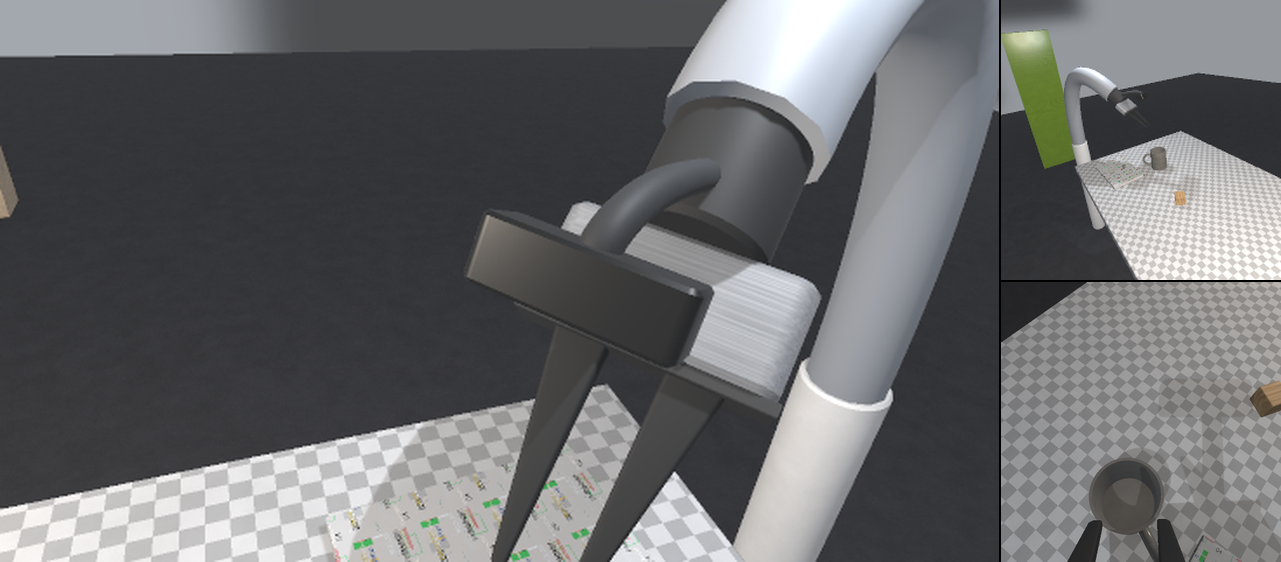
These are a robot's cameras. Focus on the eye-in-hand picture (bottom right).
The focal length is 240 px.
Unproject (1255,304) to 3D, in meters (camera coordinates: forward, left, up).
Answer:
(0.476, -0.226, 0.229)

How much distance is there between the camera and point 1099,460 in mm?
330

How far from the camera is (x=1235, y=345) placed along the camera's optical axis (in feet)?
1.406

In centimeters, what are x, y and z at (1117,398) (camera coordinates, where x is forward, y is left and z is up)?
(37.4, 3.5, 3.6)

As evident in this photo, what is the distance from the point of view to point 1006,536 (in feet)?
0.939

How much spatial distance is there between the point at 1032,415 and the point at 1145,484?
0.193 metres

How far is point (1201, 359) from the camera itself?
0.412 metres

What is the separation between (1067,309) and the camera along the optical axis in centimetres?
45.2

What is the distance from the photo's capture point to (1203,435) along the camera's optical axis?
351mm

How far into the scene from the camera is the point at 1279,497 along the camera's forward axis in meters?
0.314

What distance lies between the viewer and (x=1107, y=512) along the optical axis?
297mm

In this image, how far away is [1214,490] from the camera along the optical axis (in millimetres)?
316

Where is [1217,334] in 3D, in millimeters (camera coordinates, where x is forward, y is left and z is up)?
(438, -138, 156)
